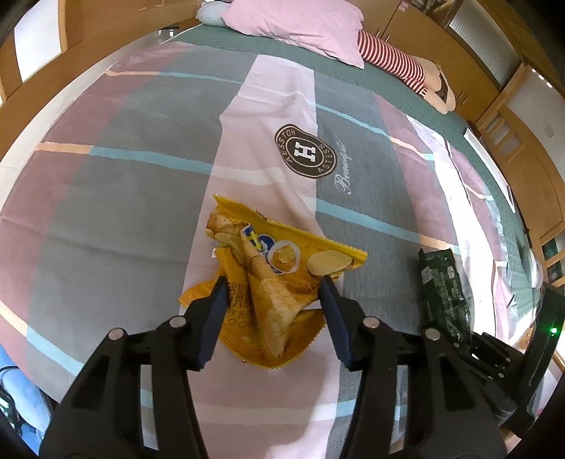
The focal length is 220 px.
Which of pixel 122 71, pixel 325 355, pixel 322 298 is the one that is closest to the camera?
pixel 322 298

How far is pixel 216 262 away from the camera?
16.0cm

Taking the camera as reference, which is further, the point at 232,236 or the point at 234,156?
the point at 234,156

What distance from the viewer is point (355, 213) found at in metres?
0.222

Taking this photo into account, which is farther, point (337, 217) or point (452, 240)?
point (452, 240)

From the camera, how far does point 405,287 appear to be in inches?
7.75

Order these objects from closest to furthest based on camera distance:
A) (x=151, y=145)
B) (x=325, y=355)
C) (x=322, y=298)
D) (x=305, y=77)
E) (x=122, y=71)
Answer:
(x=322, y=298) < (x=325, y=355) < (x=151, y=145) < (x=122, y=71) < (x=305, y=77)

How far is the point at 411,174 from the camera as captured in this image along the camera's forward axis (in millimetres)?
298

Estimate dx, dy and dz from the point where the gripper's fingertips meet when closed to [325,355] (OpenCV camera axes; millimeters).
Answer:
(41, 66, 16)

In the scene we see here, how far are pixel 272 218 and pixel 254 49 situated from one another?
482mm

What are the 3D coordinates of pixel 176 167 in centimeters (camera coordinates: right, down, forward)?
(-9.4, -5.8, 18.8)

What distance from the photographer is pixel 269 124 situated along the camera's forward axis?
0.242 meters

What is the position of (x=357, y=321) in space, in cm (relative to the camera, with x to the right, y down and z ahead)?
(3.4, 3.8, 7.8)

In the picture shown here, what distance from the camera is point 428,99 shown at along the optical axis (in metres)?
0.664

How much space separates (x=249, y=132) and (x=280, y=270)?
0.168 metres

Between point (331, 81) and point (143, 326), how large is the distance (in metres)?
0.530

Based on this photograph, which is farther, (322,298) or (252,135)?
(252,135)

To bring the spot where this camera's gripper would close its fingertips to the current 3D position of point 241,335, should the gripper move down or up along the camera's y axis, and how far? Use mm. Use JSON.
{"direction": "down", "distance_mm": 30}

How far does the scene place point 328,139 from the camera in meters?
0.271

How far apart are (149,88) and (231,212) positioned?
0.895ft

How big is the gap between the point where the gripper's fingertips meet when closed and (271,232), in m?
0.032

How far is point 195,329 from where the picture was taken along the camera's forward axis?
7.3 cm

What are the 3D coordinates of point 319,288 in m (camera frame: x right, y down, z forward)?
(0.025, 0.034, 0.117)

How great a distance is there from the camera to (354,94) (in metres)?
0.387

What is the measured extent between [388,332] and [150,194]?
19.6 cm

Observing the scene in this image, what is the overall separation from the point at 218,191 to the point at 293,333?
0.134 meters

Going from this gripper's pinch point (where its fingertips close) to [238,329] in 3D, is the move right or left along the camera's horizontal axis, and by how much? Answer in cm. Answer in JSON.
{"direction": "left", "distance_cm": 2.1}
